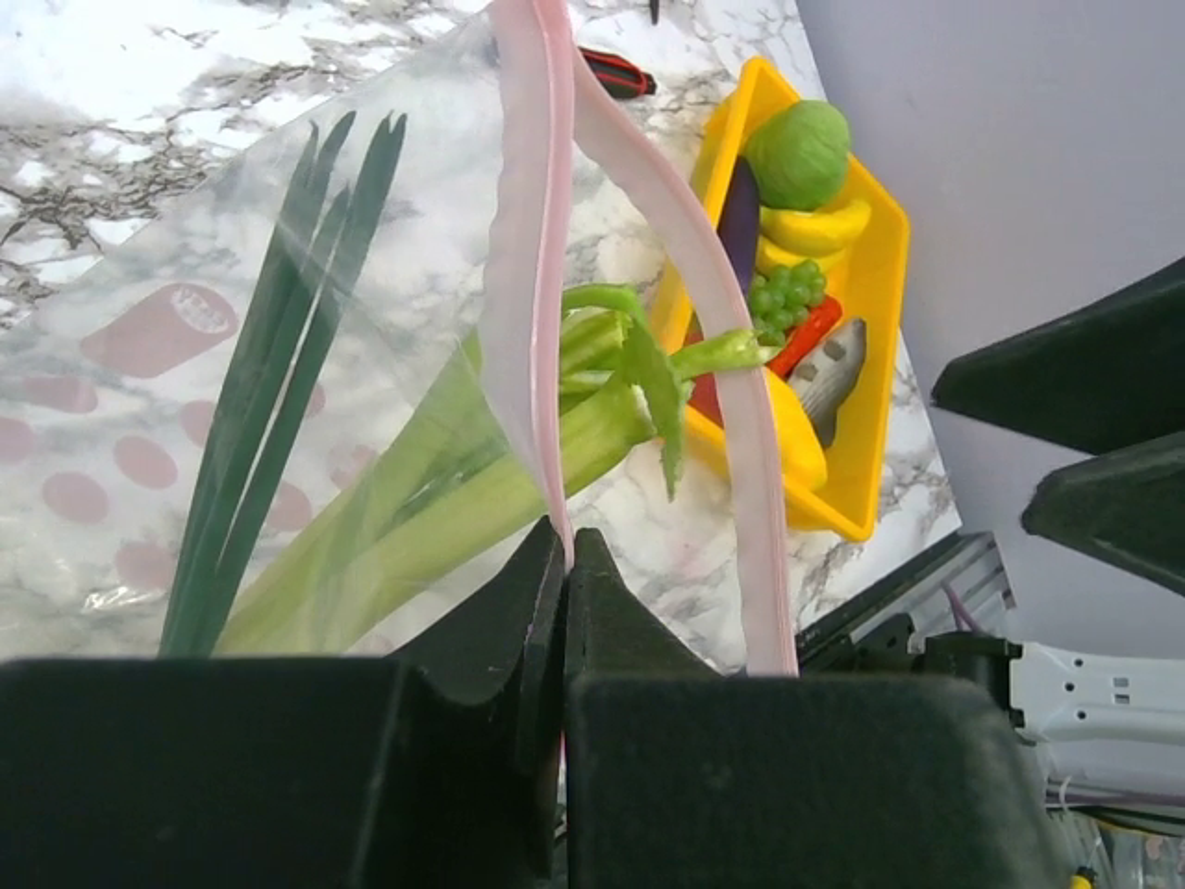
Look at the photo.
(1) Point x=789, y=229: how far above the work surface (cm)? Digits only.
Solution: 5.0
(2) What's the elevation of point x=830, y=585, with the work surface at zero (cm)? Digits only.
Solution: 0.0
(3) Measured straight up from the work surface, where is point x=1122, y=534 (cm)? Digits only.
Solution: 35.4
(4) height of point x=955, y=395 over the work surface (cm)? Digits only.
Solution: 31.1
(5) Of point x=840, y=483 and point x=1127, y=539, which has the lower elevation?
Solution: point x=840, y=483
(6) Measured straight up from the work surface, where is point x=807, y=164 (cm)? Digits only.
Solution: 8.2
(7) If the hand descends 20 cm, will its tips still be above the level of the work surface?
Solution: Yes
